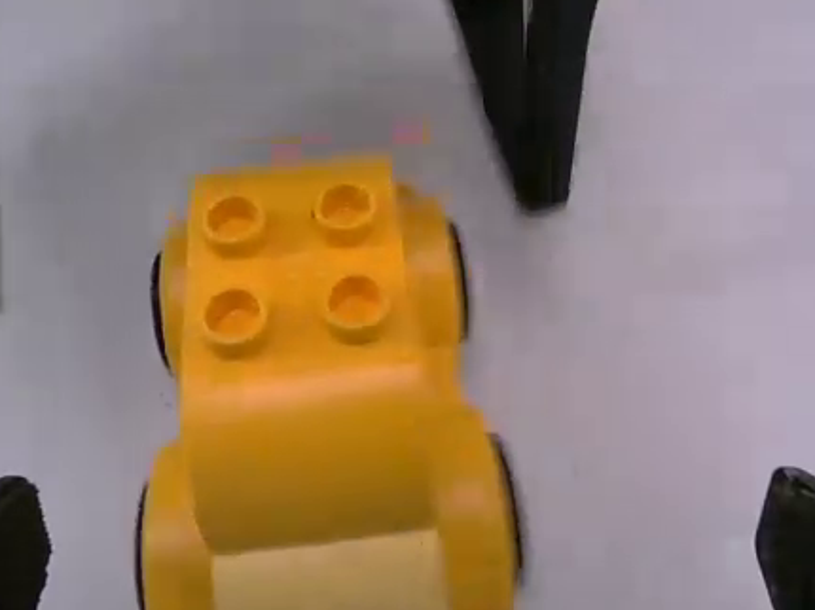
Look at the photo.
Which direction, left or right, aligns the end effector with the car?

Left

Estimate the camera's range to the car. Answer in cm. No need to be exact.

10cm

